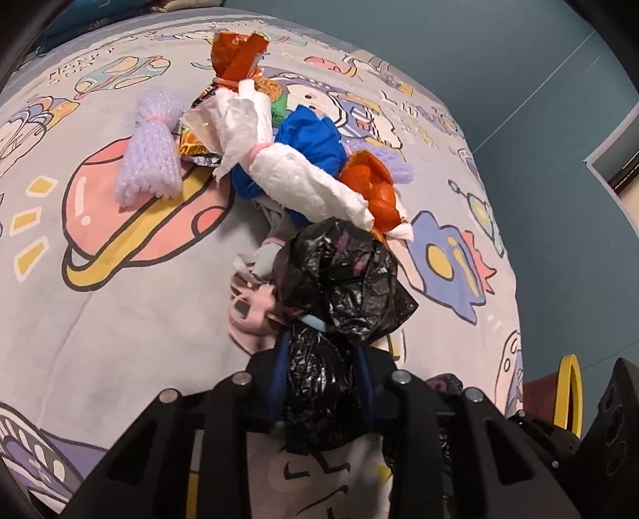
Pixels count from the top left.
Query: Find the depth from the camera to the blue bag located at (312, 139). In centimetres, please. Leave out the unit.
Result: 15.1
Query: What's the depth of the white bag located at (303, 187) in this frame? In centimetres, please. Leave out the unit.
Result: 11.7
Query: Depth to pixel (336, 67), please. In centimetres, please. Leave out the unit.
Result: 46.7
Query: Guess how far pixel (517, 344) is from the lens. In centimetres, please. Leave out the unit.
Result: 26.4
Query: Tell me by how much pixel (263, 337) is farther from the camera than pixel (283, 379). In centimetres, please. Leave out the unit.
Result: 3.6
